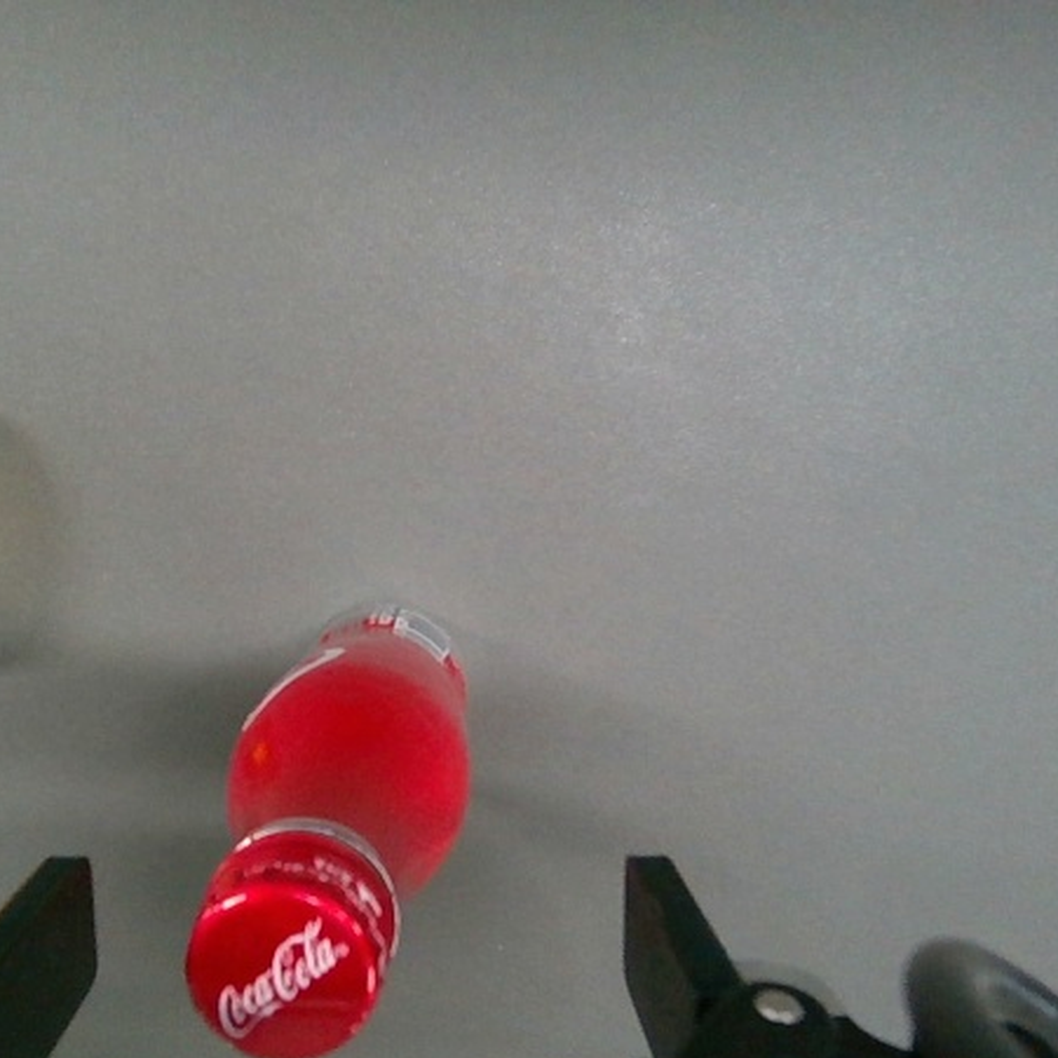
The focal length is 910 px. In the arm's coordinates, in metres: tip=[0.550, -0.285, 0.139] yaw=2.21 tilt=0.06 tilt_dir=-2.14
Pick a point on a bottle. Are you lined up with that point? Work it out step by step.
Bottle: at (350, 761)
Spot straight below the gripper: (348, 874)
Error right in the picture ≈ 0.000 m
Error up in the picture ≈ 0.020 m
Picture right, in the arm's axes = (cos(yaw), sin(yaw)) = (cos(2.21), sin(2.21)) = (-0.597, 0.803)
Picture up, in the arm's axes = (-sin(yaw), cos(yaw)) = (-0.803, -0.597)
Move = error right × picture right + error up × picture up = 0.000 × (-0.597, 0.803) + 0.020 × (-0.803, -0.597) = (-0.016, -0.012) m
New position = tip + move = (0.550, -0.285) + (-0.016, -0.012) = (0.534, -0.297) m
Length of the move = √((-0.016)² + (-0.012)²) = 0.02000 m
Lined up (within 0.02 m)? 0.02000 ≥ 0.02, so no
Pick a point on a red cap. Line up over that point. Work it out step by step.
Red cap: at (296, 925)
Spot straight below the gripper: (348, 874)
Error right in the picture ≈ -0.002 m
Error up in the picture ≈ 0.012 m (measured in the arm's xy plane; from this camera angle, the point appears below the landing spot)
Picture right, in the arm's axes = (cos(yaw), sin(yaw)) = (cos(2.21), sin(2.21)) = (-0.597, 0.803)
Picture up, in the arm's axes = (-sin(yaw), cos(yaw)) = (-0.803, -0.597)
Move = error right × picture right + error up × picture up = -0.002 × (-0.597, 0.803) + 0.012 × (-0.803, -0.597) = (-0.008, -0.009) m
New position = tip + move = (0.550, -0.285) + (-0.008, -0.009) = (0.542, -0.294) m
Length of the move = √((-0.008)² + (-0.009)²) = 0.012 m
Lined up before moving (within 0.02 m)? 0.012 < 0.02, so yes
